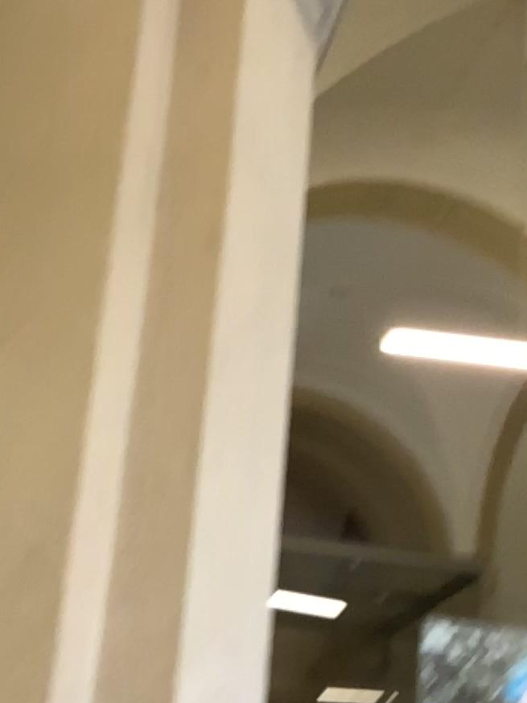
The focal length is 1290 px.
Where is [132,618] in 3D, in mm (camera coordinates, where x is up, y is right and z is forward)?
(-564, -276, 2735)

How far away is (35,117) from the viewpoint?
3123mm

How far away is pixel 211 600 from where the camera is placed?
288 cm

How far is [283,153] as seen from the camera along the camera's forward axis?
11.6 ft

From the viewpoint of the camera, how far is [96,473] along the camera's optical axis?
9.20ft

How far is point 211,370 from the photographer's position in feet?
9.79

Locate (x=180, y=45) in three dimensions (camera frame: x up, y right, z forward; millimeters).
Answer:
(748, -198, 3264)

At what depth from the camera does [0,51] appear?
3.24m

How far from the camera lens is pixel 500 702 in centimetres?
371

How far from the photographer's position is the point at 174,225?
10.1 ft

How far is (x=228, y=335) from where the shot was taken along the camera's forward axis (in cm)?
304
